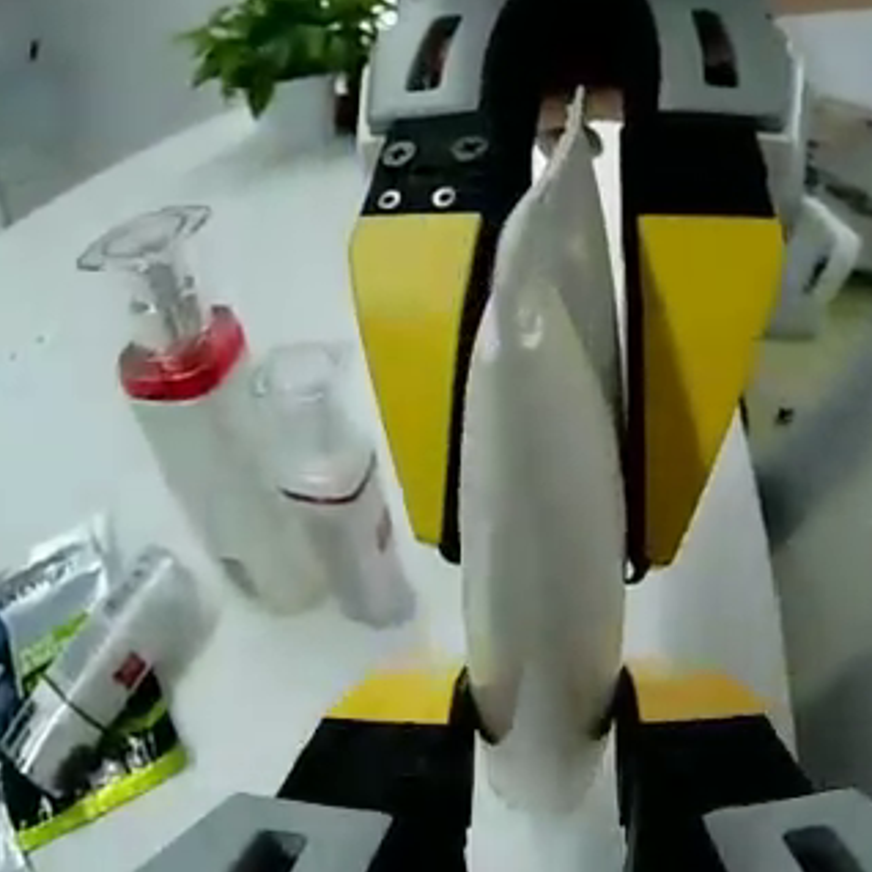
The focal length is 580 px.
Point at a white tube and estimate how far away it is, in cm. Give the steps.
Location: (544, 483)
Opposite edges: (465, 460), (618, 454)
Size in the image = √((618 − 465)² + (460 − 454)²) = 153 px
True size ≈ 2.0 cm
Depth = focal length × true size / size in the image = 580 × 2.0 / 153 = 7.6 cm
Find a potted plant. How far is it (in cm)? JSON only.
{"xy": [294, 31], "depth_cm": 67.1}
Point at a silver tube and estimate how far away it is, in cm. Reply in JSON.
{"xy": [100, 662], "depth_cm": 16.7}
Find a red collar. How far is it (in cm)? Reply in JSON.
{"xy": [187, 366], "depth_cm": 15.0}
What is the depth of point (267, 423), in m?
0.16
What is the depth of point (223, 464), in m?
0.17
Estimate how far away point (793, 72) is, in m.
0.08
